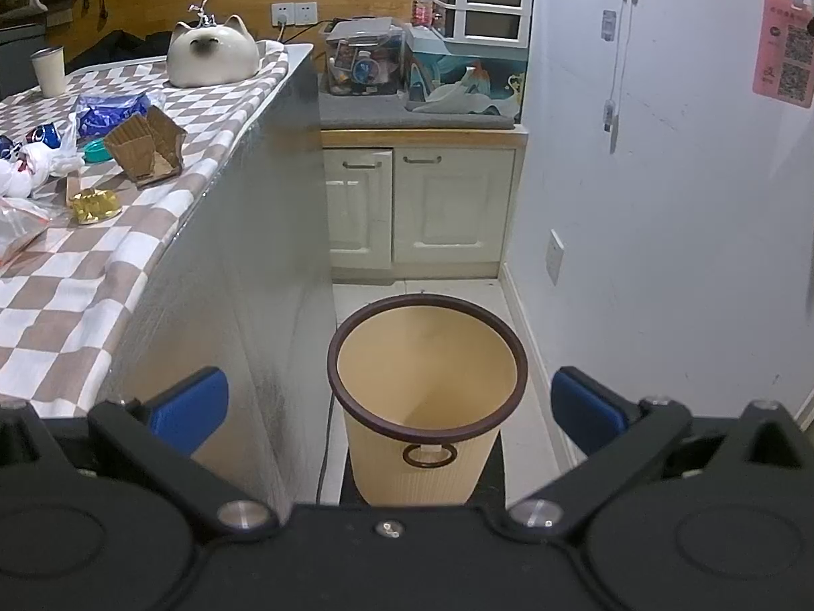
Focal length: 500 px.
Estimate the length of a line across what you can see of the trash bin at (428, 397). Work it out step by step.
True span ~ 21.4 cm
Edges: (337, 402), (522, 397)
Apparent span = sqrt((522 - 337)**2 + (402 - 397)**2) = 185 px
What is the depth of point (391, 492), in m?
0.613
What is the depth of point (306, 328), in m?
0.952
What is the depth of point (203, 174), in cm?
45.3
